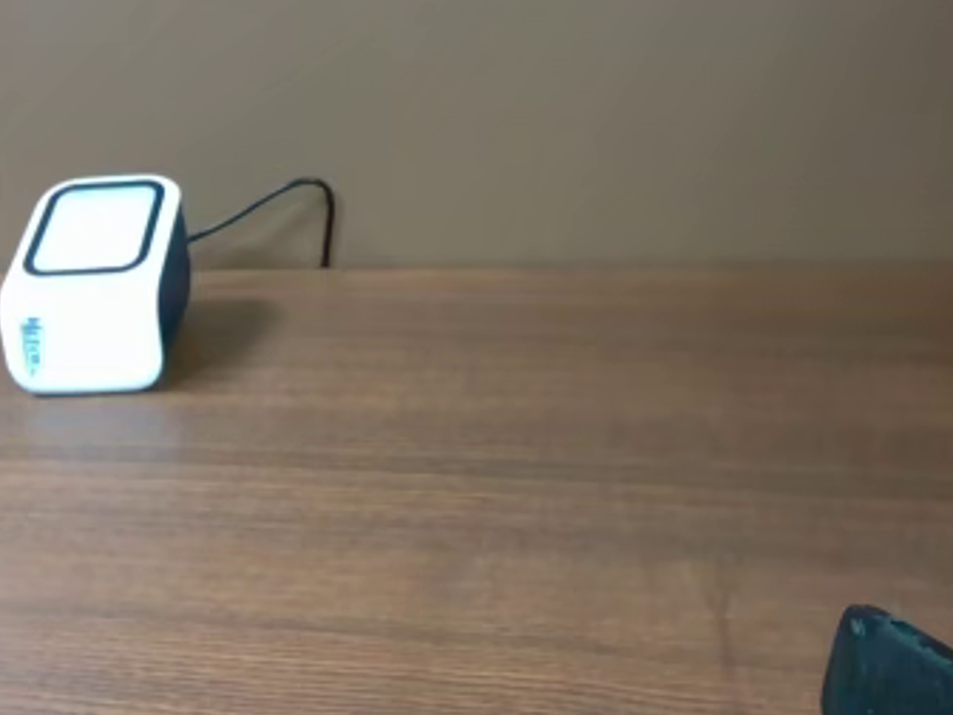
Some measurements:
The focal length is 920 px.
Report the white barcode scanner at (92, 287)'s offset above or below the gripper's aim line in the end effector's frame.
down by 12.1 cm
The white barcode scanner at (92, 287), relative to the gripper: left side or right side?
left
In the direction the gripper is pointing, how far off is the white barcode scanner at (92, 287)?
about 37.6 cm
